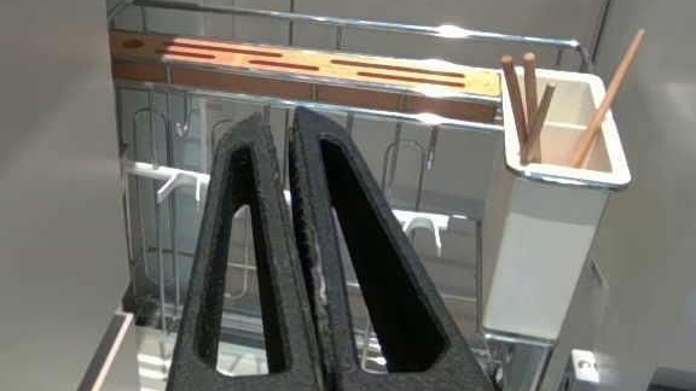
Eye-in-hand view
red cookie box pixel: Not in frame
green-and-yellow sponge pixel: No green-and-yellow sponge in view
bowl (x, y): Not in view
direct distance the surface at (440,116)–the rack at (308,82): 11.0 centimetres
